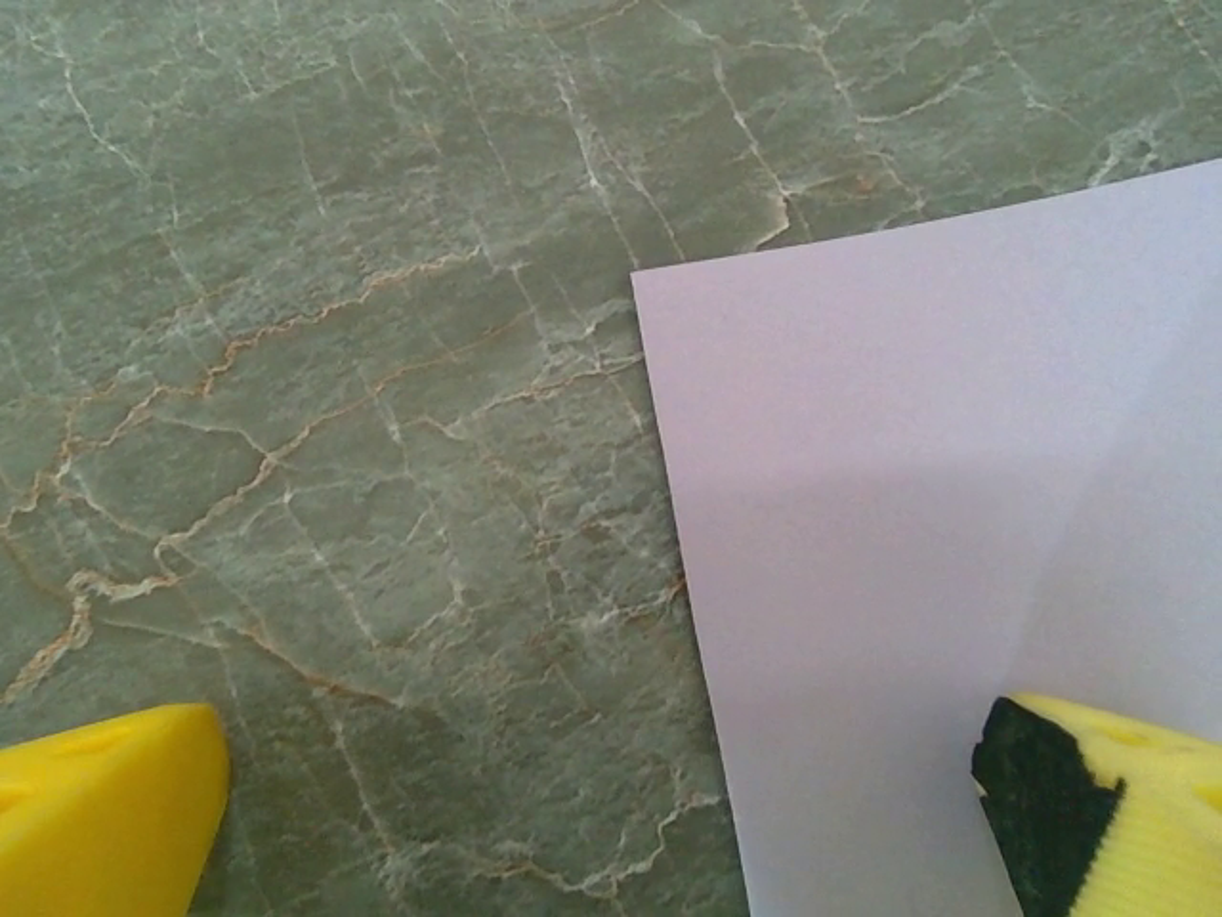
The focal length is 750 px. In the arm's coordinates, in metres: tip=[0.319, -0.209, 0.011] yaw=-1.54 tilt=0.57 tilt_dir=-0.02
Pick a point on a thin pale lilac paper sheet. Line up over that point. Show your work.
Thin pale lilac paper sheet: at (944, 430)
Going straight down, the gripper lands at: (611, 736)
Error right in the image ≈ 0.044 m
Error up in the image ≈ 0.038 m
Image right, in the arm's axes = (cos(yaw), sin(yaw)) = (cos(-1.54), sin(-1.54)) = (0.031, -1.000)
Image up, in the arm's axes = (-sin(yaw), cos(yaw)) = (1.000, 0.031)
Move = error right * image right + error up * image up = 0.044 * (0.031, -1.000) + 0.038 * (1.000, 0.031) = (0.039, -0.043) m
Target = tip + move = (0.319, -0.209) + (0.039, -0.043) = (0.358, -0.252) m
Distance to move = sqrt(0.039^2 + (-0.043)^2) = 0.058 m
Lined up before moving (within 0.02 m)? 0.058 >= 0.02, so no
